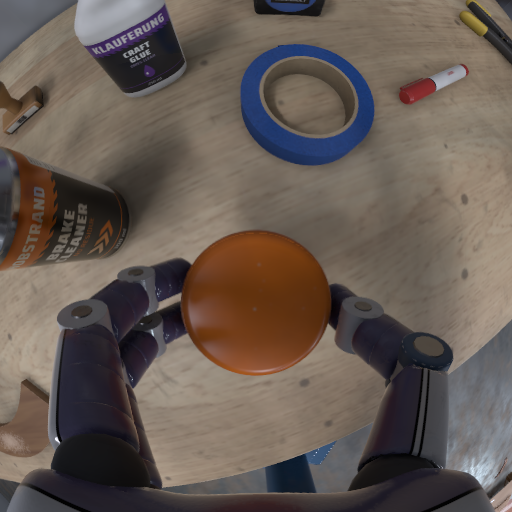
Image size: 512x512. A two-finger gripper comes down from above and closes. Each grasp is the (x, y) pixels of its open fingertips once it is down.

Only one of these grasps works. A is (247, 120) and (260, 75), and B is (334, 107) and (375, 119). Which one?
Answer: B

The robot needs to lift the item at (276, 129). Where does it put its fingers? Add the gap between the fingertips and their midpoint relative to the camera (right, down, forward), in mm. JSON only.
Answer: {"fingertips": [[234, 79], [279, 94]], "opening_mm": 42, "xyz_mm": [0, -147, 199]}

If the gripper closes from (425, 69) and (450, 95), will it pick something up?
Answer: Yes

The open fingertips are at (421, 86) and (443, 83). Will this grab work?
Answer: No

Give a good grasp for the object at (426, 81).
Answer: [[425, 70], [445, 97]]

